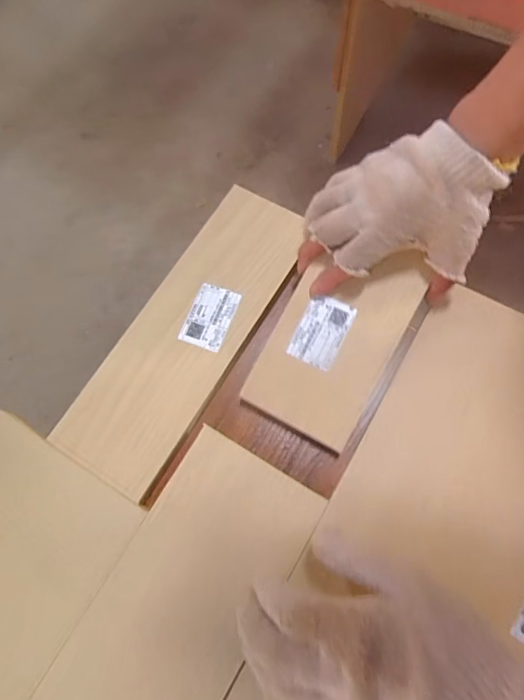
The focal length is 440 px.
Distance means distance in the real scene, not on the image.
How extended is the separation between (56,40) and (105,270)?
2.357 ft

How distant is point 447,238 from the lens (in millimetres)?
343

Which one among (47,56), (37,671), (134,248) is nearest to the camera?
(37,671)

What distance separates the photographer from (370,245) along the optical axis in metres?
0.347

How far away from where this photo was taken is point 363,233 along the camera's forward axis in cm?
35.6

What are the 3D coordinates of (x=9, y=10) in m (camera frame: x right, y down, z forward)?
(-0.745, -1.000, 1.302)

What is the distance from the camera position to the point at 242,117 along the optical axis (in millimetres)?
1182

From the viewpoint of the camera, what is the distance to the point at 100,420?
37.9cm

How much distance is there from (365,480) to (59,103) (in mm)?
1350

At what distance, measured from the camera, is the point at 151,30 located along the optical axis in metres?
1.285

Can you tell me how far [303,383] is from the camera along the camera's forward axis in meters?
0.378

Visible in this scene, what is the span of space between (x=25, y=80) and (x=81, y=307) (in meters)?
0.674

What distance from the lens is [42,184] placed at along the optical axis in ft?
3.879

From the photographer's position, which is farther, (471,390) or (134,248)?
(134,248)

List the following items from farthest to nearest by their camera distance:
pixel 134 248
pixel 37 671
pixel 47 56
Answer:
pixel 47 56 → pixel 134 248 → pixel 37 671

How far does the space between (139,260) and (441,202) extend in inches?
36.09

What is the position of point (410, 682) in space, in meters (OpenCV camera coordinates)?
(0.077, 0.171, 0.227)

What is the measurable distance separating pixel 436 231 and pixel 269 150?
36.62 inches

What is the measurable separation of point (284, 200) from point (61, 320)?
2.164 ft

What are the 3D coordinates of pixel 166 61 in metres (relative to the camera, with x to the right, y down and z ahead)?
(-0.280, -0.843, 1.295)

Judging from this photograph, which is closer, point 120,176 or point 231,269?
point 231,269

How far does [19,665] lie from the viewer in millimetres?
329

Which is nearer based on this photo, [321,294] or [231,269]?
[321,294]
